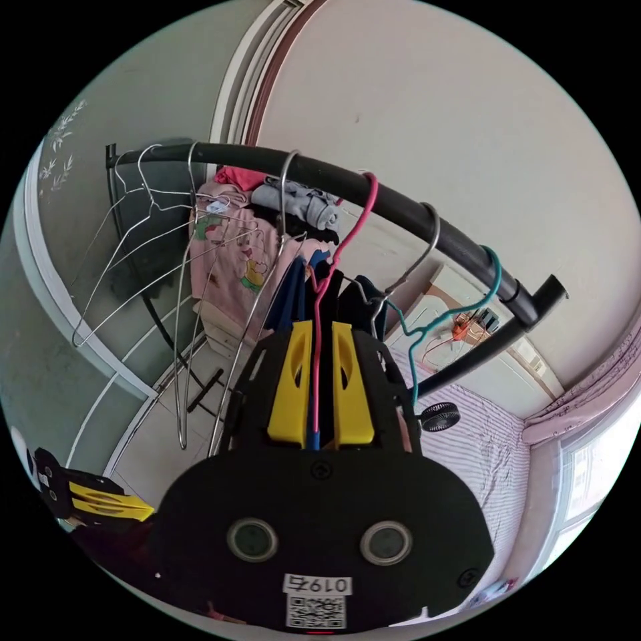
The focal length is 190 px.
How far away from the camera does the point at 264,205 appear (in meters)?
0.599

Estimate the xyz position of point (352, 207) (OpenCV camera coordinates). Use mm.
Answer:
(148, -569, 799)

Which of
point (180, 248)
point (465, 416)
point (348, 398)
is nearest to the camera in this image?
point (348, 398)

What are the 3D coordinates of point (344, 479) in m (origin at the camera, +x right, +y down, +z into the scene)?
(0.006, 0.043, 0.042)

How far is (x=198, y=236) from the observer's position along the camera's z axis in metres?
0.689

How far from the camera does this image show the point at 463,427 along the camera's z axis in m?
0.956

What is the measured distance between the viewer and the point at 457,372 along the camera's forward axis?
184 millimetres

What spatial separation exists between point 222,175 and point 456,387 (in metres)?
1.849

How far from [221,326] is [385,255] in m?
1.005

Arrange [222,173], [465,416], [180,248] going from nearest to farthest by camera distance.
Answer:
[222,173] < [180,248] < [465,416]

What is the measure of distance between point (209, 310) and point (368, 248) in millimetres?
968

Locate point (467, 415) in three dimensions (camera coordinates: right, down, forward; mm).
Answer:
(1051, 658, 1022)

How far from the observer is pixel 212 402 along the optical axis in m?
1.149

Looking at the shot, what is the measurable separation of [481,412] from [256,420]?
5.905 feet

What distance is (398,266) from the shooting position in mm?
929

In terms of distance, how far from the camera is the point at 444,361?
103.2cm

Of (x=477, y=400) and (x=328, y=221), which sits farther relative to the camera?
(x=477, y=400)

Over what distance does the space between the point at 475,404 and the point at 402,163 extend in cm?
166.1

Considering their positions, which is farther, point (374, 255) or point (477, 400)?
point (477, 400)

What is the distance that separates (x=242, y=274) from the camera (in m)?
0.769

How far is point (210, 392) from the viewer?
1.183 metres

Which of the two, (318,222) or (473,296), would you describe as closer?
(318,222)

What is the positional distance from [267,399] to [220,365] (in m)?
1.498
